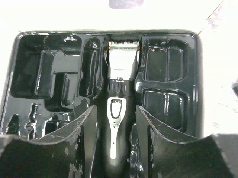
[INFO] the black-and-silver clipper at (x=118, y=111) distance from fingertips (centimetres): 2.8
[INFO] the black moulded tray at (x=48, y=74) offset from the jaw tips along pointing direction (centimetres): 10.2
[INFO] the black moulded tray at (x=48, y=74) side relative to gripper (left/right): left
